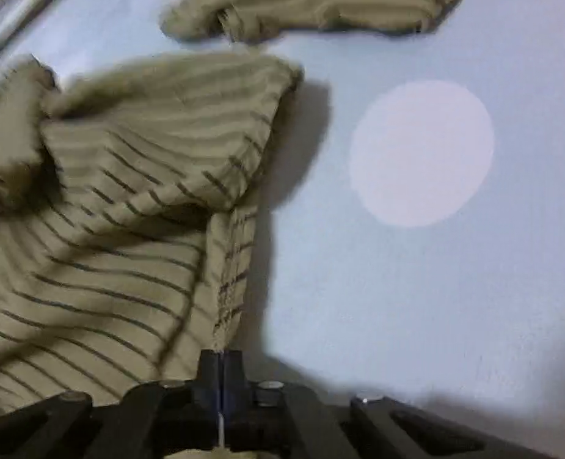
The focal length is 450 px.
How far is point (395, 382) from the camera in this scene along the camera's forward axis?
0.439 ft

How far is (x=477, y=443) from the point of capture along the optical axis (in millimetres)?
68

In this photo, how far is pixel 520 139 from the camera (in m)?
0.15

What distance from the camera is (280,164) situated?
0.20 m

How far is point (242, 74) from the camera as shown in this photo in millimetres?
194

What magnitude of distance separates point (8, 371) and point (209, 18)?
0.24 m

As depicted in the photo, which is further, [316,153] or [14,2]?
[14,2]

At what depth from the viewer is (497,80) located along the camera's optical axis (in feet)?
0.56

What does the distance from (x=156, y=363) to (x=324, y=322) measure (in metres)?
0.06

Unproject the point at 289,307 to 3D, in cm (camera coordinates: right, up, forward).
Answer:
(0.3, -2.8, 16.2)

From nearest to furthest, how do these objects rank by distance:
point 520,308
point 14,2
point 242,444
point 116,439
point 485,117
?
point 116,439, point 242,444, point 520,308, point 485,117, point 14,2

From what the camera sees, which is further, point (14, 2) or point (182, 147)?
point (14, 2)

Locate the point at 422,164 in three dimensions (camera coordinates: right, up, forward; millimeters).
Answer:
(53, 25, 168)

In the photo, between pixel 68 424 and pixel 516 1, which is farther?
pixel 516 1

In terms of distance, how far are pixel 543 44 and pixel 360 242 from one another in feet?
0.41

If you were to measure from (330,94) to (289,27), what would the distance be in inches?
2.62

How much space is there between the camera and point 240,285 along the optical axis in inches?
6.43

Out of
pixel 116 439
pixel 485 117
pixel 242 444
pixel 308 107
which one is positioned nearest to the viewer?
pixel 116 439

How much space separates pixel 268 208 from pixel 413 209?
0.06 metres

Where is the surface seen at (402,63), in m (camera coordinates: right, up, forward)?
(0.057, 0.076, 0.196)

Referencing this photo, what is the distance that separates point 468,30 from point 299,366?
16.7 centimetres

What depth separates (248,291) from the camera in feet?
0.55

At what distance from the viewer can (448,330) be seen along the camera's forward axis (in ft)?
0.44
